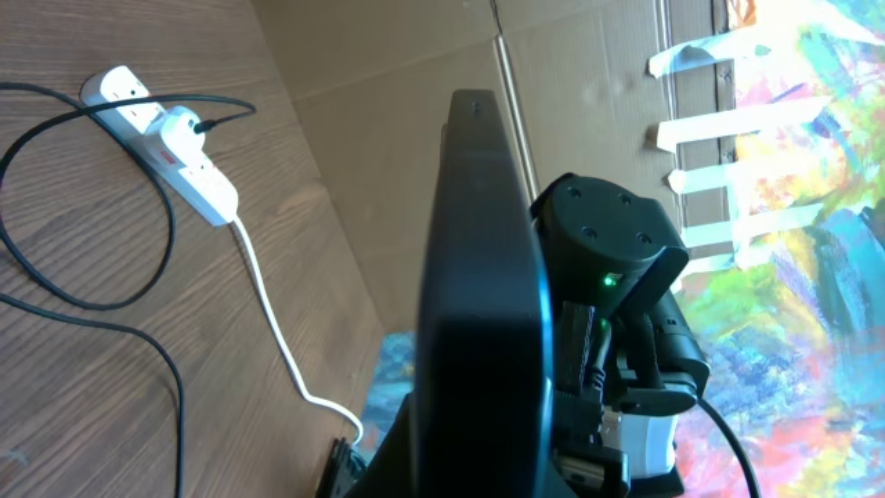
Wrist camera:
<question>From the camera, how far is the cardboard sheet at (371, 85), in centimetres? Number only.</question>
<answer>91.3</answer>
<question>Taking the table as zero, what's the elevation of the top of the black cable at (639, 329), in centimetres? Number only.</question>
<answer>43.2</answer>
